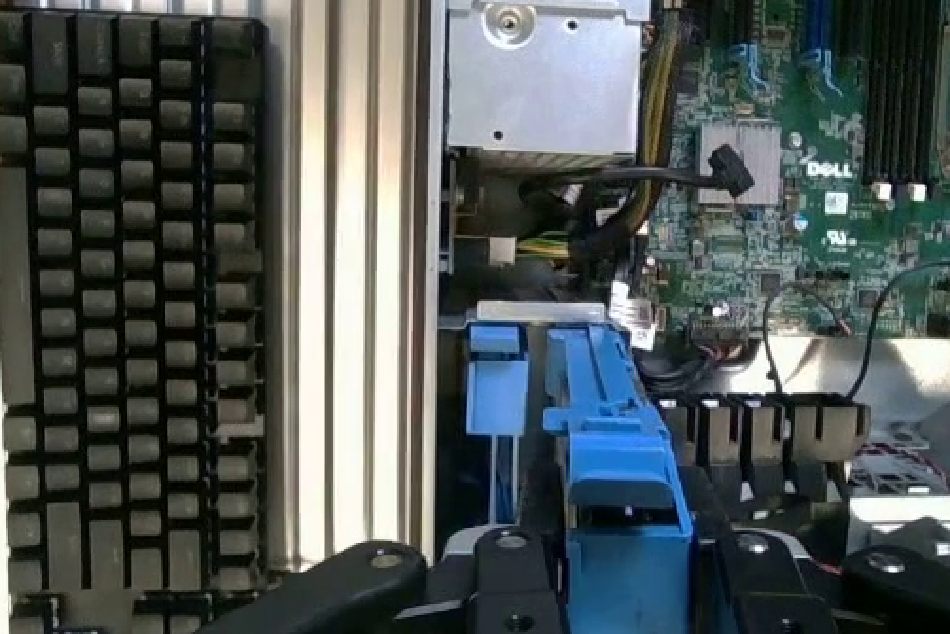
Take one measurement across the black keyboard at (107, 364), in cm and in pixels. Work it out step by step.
Physical size: about 12.1 cm
Endpoints: (2, 365), (263, 364)
Size in the image = sqrt((263 - 2)^2 + (365 - 364)^2) = 261 px
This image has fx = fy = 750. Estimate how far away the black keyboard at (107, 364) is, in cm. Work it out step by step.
Depth = focal length * physical size / size in the image = 750 * 12.1 / 261 = 34.8 cm
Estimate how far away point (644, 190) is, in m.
0.321
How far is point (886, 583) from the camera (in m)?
0.097
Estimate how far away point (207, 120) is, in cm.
36.0
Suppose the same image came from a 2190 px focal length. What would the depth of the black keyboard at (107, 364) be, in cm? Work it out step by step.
Depth = focal length * physical size / size in the image = 2190 * 12.1 / 261 = 101.5 cm
